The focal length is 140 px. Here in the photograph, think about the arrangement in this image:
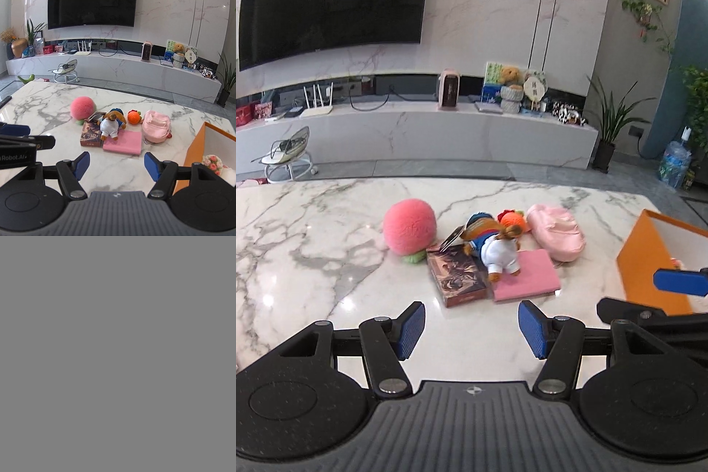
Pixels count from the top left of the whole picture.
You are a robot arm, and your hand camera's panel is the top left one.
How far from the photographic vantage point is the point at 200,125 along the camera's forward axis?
1.632 feet

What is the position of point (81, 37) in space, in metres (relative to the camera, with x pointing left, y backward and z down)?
(0.506, -1.593, -1.104)

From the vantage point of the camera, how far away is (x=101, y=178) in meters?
0.318

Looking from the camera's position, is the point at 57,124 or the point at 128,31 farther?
the point at 128,31

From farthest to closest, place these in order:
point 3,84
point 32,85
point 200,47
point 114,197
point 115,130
point 3,84 > point 200,47 > point 32,85 > point 115,130 > point 114,197

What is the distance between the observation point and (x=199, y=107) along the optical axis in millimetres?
1366

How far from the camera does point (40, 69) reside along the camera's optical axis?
5.703ft

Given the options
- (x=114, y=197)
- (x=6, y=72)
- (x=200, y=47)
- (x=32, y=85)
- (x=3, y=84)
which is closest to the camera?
(x=114, y=197)

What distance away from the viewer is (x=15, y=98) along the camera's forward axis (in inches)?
22.65

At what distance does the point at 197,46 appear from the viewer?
1.322 m

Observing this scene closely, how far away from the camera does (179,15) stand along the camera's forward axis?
3.742 ft

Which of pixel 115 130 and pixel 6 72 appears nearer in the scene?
pixel 115 130

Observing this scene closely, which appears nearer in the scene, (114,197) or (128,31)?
(114,197)

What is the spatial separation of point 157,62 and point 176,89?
1.281 ft

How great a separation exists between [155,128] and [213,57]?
65.71 inches

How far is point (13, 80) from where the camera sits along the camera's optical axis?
1.764 m

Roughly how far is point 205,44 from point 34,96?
1844mm

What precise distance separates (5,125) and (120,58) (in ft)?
4.833

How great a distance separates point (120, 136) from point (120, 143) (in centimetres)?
2.8

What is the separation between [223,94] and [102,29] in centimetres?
178.1

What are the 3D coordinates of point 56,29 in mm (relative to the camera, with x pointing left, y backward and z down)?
(912, -1547, -1315)

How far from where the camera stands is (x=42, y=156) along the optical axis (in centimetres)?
34.7

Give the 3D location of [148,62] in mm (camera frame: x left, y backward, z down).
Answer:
(-346, -1417, -628)
